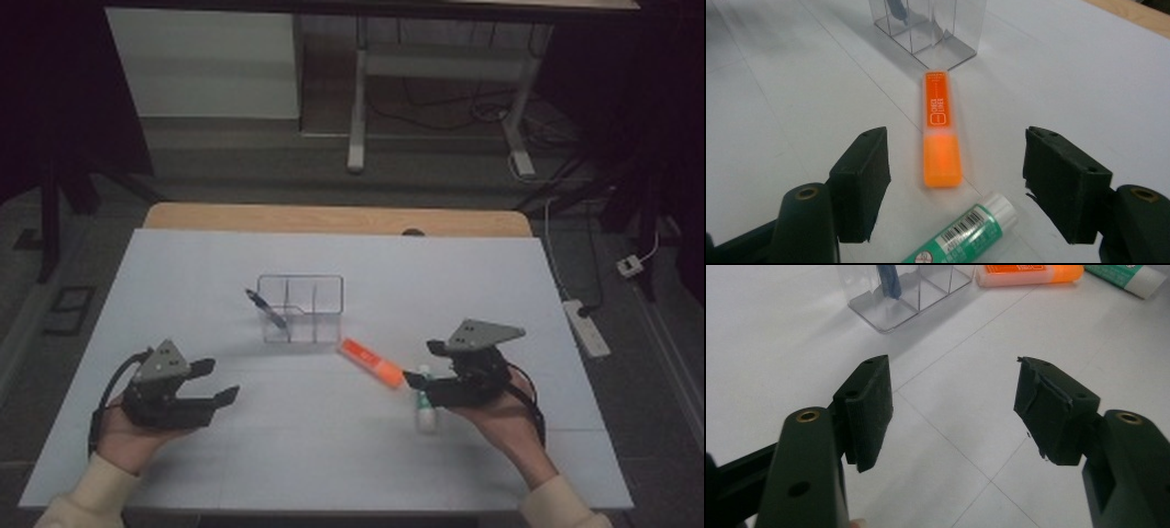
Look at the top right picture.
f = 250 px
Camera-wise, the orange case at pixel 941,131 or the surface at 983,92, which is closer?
the orange case at pixel 941,131
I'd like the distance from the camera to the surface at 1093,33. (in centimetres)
about 29.0 centimetres
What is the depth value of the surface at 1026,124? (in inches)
about 8.4 inches
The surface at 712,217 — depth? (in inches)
about 6.6 inches
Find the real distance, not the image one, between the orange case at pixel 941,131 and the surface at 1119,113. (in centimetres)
about 16.4 centimetres
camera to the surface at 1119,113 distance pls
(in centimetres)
about 22.2 centimetres
